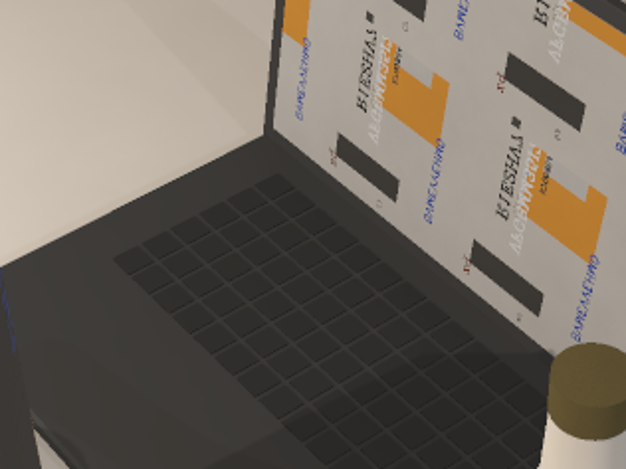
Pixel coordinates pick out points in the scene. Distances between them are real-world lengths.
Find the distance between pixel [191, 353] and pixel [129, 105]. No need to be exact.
23 centimetres

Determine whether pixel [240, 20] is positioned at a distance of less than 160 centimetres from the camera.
yes

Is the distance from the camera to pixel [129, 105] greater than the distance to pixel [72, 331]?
yes

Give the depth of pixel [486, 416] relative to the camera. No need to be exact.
90 centimetres

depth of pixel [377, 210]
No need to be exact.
100 centimetres

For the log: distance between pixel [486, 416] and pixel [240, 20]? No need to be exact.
38 centimetres

